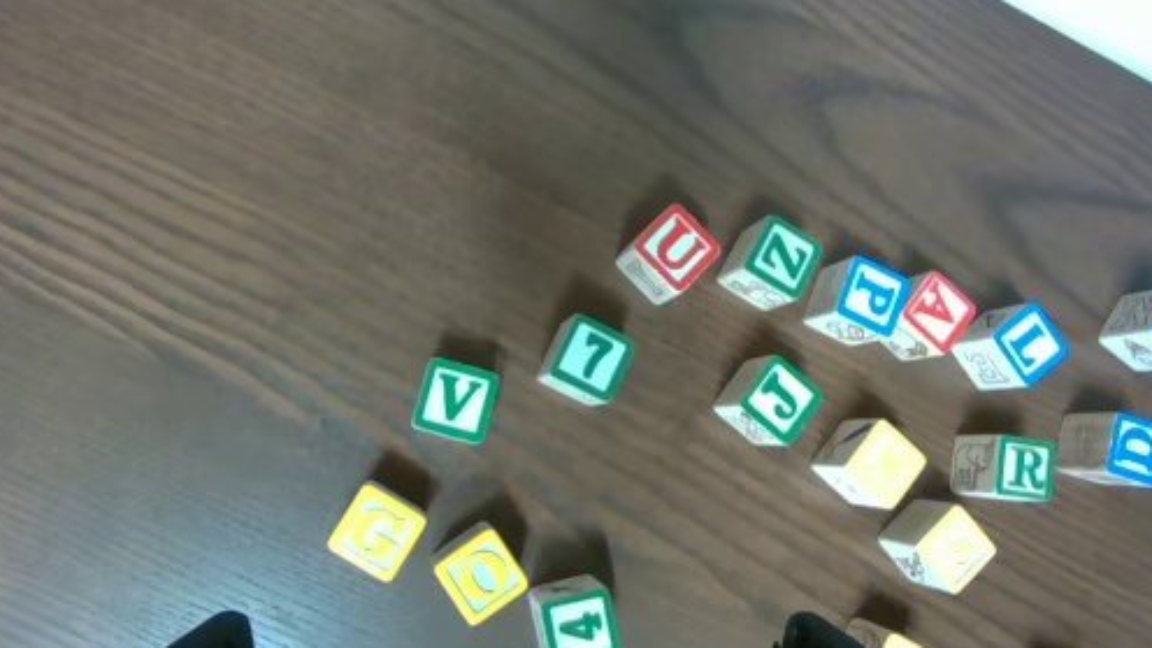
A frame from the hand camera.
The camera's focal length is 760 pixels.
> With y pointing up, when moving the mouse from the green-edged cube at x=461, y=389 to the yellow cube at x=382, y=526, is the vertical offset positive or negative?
Negative.
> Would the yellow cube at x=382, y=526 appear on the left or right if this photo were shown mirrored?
Right.
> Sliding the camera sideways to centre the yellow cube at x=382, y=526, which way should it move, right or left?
Left.
